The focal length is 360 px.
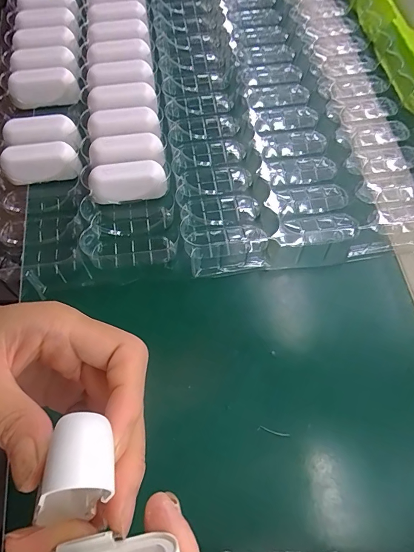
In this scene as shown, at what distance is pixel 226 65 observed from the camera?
1.254ft

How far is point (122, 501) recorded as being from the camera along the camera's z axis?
0.417ft

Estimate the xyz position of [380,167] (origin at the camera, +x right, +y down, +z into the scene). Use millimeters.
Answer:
(149, -94, 325)

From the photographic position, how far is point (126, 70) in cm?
33.7

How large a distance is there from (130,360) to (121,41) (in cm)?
33.9

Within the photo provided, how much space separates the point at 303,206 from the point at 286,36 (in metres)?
0.216

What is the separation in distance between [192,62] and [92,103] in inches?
4.87

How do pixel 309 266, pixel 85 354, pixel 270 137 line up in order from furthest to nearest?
pixel 270 137 > pixel 309 266 > pixel 85 354

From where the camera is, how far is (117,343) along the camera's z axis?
155mm

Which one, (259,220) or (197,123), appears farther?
(197,123)

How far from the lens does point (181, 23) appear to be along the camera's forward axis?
399 mm

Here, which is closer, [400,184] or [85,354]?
[85,354]

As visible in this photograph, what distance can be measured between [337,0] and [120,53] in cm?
26.2

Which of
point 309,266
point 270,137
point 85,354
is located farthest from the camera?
point 270,137

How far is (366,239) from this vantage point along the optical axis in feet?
0.975

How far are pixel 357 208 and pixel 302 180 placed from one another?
5.2 cm

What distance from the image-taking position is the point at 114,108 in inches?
12.41

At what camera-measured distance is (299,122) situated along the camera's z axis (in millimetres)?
354

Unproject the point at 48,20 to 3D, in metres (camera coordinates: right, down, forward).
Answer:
(-0.166, -0.264, 0.365)

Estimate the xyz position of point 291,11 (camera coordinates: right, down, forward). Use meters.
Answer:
(0.090, -0.289, 0.406)

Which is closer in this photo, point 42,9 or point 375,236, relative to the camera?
point 375,236

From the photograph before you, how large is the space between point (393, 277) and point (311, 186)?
0.100 meters

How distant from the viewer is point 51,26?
1.177ft
